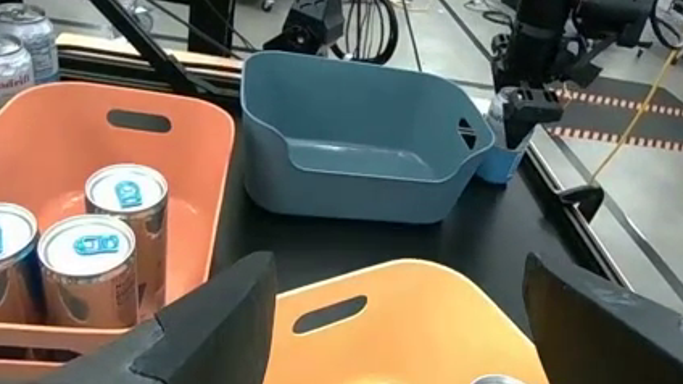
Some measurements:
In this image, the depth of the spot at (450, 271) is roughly 38.1 centimeters.
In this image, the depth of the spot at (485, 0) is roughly 468.5 centimeters.
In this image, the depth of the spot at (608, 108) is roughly 334.8 centimeters.
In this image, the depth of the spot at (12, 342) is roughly 28.6 centimeters.
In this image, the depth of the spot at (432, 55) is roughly 347.4 centimeters.
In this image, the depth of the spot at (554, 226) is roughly 67.6 centimeters.
